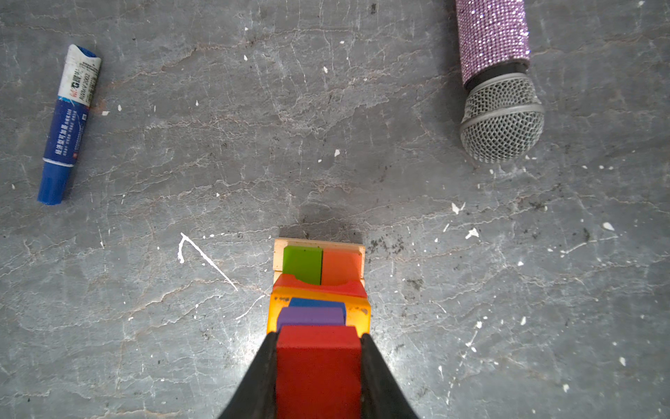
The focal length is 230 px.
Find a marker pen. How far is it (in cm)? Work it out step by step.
Pixel: (77, 80)
Edge pixels: (47, 204), (86, 49)
Apparent size = √((86 − 47)² + (204 − 49)²) = 160 px
Actual size ≈ 13.0 cm
Distance from the camera = focal length × actual size / apparent size = 230 × 13.0 / 160 = 18.7 cm
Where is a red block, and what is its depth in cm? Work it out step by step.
Pixel: (340, 264)
Edge pixels: (321, 266), (360, 268)
Apparent size = √((360 − 321)² + (268 − 266)²) = 39 px
Actual size ≈ 2.9 cm
Distance from the camera = focal length × actual size / apparent size = 230 × 2.9 / 39 = 17.1 cm
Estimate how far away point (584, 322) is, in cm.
19.6
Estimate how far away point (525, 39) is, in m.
0.16
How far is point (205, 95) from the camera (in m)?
0.21
